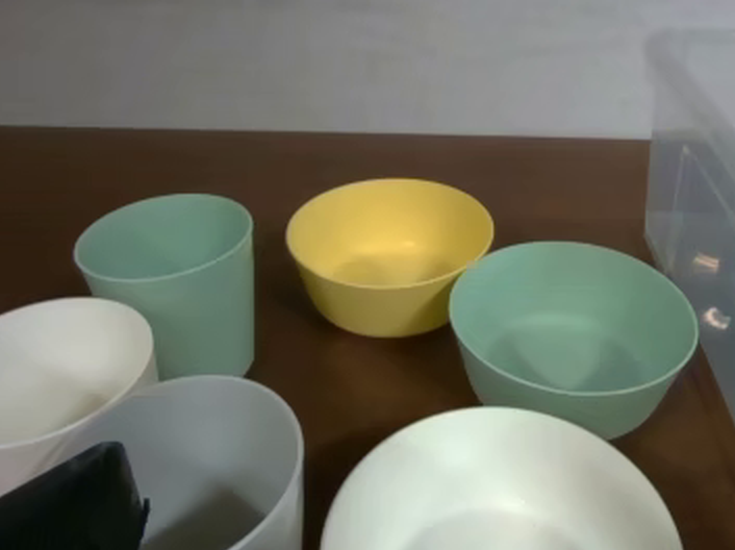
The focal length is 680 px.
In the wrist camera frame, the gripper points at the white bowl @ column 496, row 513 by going down.
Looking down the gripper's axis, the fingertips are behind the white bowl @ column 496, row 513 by 126 millimeters.
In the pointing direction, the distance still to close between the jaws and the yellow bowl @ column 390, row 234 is 331 millimeters.
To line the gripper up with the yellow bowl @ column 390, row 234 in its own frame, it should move 52 millimeters to the left and 123 millimeters down.
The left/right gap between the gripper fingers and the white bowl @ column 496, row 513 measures 12 millimeters to the right.
